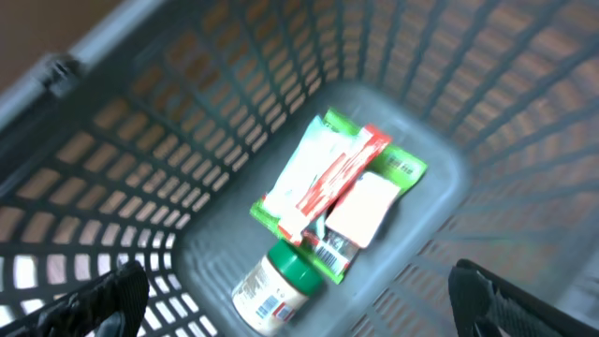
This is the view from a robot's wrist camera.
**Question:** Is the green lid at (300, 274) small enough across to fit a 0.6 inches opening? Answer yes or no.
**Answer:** no

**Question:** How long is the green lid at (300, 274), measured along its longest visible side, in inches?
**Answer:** That's around 2.5 inches.

